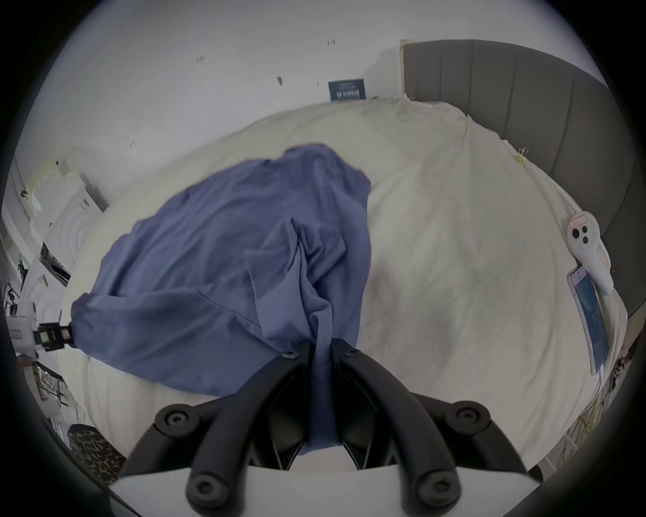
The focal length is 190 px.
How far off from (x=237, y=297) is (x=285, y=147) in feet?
1.13

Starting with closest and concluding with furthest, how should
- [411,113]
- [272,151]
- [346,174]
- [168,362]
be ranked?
[168,362]
[346,174]
[272,151]
[411,113]

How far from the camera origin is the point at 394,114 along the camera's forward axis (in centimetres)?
41.2

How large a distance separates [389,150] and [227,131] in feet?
3.04

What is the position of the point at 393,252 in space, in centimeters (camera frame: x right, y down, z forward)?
(6.6, -0.6, 17.4)

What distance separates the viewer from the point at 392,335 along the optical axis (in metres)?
0.14

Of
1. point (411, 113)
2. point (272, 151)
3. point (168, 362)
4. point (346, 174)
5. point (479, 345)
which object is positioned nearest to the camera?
point (479, 345)

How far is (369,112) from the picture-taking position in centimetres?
45.3

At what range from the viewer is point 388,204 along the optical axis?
20.8 centimetres

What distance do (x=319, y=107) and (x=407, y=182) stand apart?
26.62 inches

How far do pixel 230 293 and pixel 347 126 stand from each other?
0.44 m

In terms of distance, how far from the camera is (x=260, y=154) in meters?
0.38

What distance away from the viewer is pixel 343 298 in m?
0.15

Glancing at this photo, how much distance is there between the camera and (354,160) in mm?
279

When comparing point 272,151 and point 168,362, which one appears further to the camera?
point 272,151

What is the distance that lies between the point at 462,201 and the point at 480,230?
0.150 feet

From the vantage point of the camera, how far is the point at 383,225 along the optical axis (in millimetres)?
193

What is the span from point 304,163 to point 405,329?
24.8 centimetres

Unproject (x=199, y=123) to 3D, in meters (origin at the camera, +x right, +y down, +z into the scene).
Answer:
(-0.656, -0.715, 0.700)

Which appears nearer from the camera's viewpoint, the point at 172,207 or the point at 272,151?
the point at 172,207

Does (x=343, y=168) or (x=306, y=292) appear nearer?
(x=306, y=292)

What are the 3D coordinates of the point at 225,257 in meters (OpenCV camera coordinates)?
(-0.115, -0.001, 0.205)

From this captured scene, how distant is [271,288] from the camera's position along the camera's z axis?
6.25 inches
